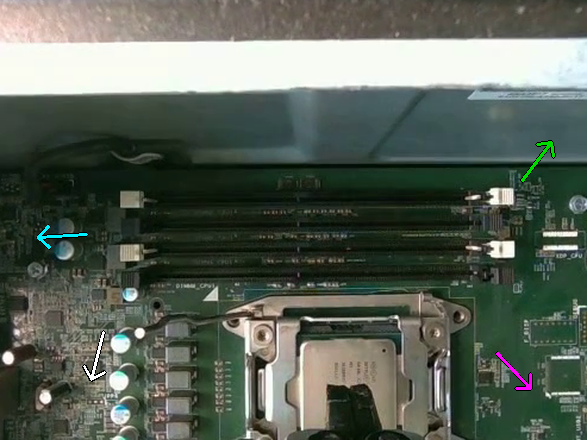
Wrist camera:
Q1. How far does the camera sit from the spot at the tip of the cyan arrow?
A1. Approximately 0.202 meters.

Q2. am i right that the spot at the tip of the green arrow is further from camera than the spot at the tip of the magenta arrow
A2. Nope.

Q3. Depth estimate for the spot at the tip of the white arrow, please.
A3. Approximately 0.201 meters.

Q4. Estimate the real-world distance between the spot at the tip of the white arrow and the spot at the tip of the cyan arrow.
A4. Approximately 0.064 meters.

